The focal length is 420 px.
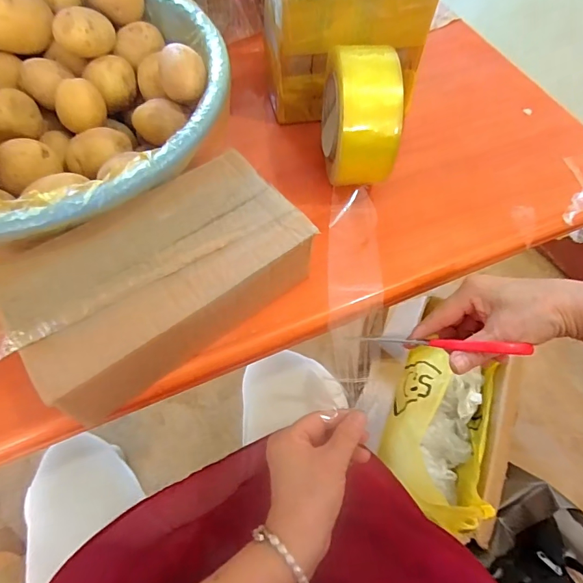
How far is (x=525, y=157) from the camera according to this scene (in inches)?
18.55

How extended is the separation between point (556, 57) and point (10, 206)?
1.223m

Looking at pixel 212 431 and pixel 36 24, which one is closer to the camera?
pixel 36 24

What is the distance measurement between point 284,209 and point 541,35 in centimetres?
108.2

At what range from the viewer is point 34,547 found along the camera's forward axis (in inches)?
18.24

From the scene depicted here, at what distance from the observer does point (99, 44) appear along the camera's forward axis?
0.373m

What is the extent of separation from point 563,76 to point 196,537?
1.235 m

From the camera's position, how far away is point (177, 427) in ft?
3.270

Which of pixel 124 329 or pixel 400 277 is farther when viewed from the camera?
pixel 400 277

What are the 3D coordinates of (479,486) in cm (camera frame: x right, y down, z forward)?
(28.7, 29.6, 66.2)

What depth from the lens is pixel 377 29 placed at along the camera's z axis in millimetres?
394

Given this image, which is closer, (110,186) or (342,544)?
(110,186)

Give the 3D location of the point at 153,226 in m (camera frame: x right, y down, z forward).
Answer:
(-0.102, -0.049, 0.308)

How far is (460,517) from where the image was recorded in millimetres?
532

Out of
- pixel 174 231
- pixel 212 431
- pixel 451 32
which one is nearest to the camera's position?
pixel 174 231

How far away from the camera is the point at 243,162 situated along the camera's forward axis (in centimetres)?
34.4

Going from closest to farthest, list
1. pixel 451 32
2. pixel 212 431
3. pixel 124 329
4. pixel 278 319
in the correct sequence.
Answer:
1. pixel 124 329
2. pixel 278 319
3. pixel 451 32
4. pixel 212 431

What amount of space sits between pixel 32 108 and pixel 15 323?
0.706 feet

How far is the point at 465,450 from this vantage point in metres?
0.728

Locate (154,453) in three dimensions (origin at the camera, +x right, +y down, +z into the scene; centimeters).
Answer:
(-30.5, 35.8, 96.3)

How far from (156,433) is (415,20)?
0.926m

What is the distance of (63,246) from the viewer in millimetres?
298

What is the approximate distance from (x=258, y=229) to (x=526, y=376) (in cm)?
102.1
